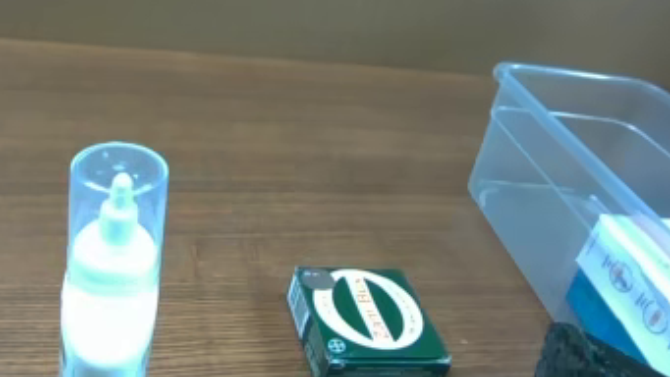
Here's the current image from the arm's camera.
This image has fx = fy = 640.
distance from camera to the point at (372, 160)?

Roughly 51.6 centimeters.

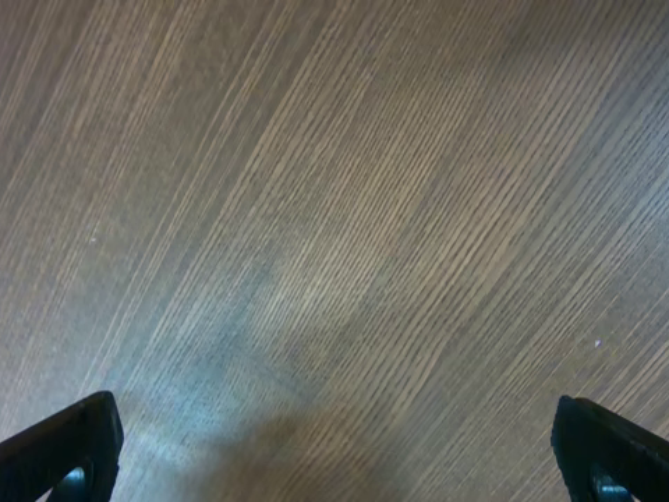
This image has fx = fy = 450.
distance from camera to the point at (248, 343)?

Roughly 25.6 centimeters.

